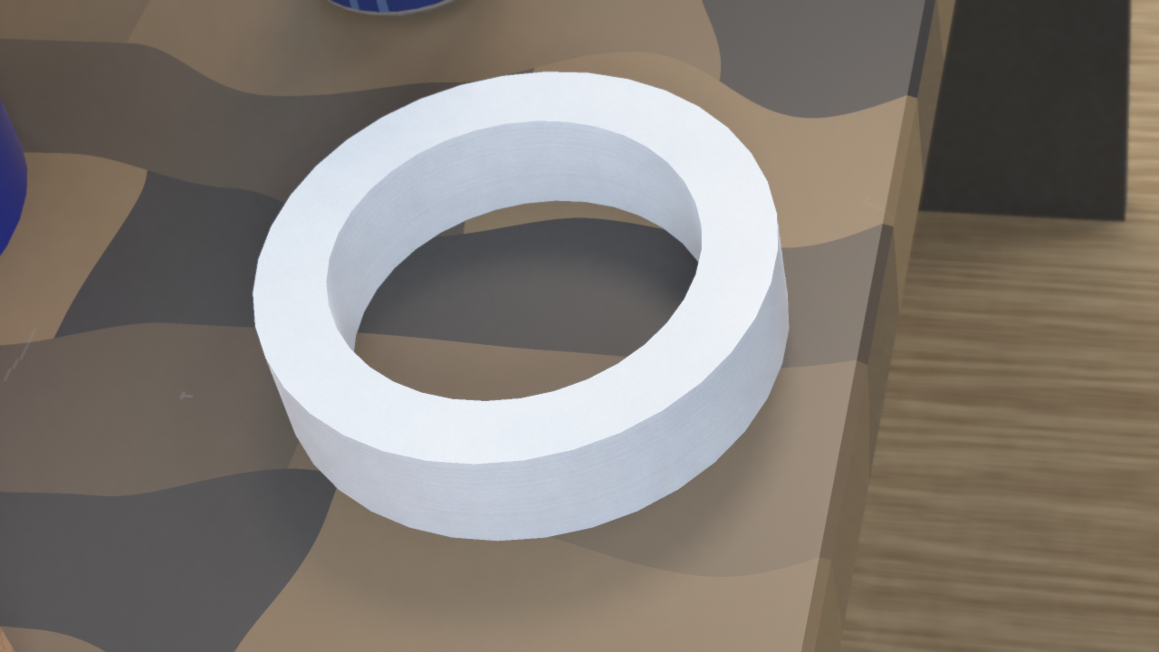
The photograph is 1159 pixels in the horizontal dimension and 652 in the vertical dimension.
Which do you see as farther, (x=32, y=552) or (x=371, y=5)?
(x=371, y=5)

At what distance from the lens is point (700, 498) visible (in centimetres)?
45.7

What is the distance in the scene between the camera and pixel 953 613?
4.038 feet

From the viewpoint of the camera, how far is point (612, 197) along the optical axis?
51.0cm

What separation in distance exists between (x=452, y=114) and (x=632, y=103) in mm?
39

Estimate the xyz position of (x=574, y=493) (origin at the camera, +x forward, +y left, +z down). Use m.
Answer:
(0.448, 0.001, 0.031)

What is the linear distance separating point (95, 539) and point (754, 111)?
170mm

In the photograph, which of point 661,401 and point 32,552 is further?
point 32,552

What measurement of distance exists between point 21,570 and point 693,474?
13.4 cm

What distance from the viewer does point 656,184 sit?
0.495 m

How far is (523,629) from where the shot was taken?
0.443 metres

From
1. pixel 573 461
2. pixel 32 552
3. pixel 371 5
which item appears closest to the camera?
pixel 573 461

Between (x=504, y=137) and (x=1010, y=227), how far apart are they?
0.940 meters

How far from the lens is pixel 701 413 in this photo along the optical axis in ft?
1.476

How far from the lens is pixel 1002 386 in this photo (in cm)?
132.5

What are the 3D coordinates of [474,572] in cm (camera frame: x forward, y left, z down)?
(45.4, 2.0, 4.7)

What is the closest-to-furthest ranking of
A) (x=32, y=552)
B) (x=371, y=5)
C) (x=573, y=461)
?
(x=573, y=461)
(x=32, y=552)
(x=371, y=5)

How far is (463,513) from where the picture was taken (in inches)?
17.84

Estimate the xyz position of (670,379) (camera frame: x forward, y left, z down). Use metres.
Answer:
(0.446, -0.017, 0.010)

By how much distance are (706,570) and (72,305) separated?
16.1cm

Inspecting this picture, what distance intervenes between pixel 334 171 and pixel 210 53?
8.5 centimetres

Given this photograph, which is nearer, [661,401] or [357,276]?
[661,401]

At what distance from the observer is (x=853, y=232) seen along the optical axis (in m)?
0.497
